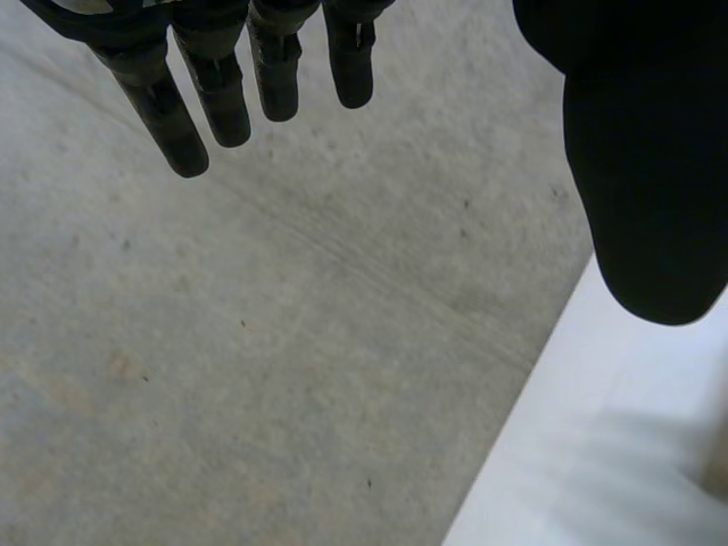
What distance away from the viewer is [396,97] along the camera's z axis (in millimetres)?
588

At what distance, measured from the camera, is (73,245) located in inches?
20.66

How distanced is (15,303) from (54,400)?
123 mm

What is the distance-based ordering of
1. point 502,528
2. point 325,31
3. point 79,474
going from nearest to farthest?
point 502,528
point 79,474
point 325,31

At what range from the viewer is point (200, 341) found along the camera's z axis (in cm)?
51.1

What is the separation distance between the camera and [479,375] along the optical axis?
1.713 ft

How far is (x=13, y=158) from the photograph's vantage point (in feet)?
1.775

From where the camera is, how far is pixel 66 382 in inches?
19.44

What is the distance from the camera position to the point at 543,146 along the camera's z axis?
58.6 centimetres

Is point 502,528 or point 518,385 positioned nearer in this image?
point 502,528

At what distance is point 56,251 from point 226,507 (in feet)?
1.164

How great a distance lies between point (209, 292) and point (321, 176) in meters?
0.196

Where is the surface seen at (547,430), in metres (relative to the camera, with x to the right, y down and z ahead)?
(0.168, 0.142, 0.410)

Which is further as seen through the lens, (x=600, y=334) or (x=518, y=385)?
(x=518, y=385)

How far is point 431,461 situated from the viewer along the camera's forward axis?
0.500 meters

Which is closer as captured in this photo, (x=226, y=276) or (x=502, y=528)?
(x=502, y=528)

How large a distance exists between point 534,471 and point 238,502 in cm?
30.8

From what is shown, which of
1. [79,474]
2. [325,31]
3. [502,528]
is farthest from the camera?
[325,31]

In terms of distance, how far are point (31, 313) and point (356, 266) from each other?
377mm

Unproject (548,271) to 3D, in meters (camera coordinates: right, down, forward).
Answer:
(0.228, -0.007, 0.552)

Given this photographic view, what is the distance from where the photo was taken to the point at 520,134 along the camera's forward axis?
1.927 ft

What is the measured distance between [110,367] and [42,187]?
239 millimetres

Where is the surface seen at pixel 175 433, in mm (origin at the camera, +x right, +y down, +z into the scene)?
(-209, 174, 490)
